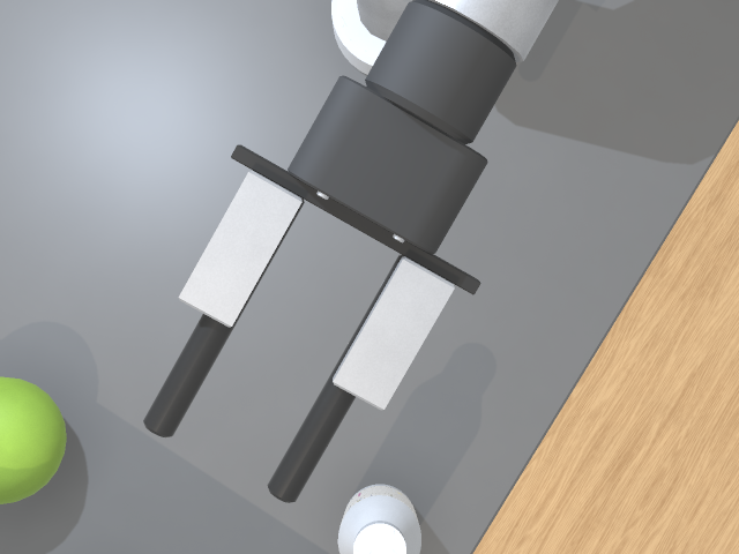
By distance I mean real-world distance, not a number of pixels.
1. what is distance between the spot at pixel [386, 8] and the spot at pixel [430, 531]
14.0 inches
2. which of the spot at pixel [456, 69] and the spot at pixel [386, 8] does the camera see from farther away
The spot at pixel [386, 8]
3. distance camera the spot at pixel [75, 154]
30.5 inches
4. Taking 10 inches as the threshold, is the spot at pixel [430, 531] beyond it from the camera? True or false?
True
